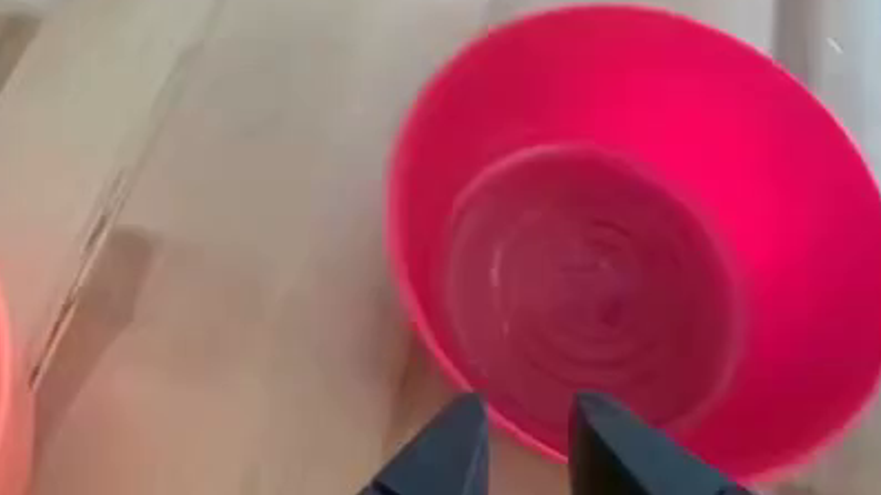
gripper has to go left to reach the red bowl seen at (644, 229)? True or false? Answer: False.
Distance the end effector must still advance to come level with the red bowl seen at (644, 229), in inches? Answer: 4.3 in.
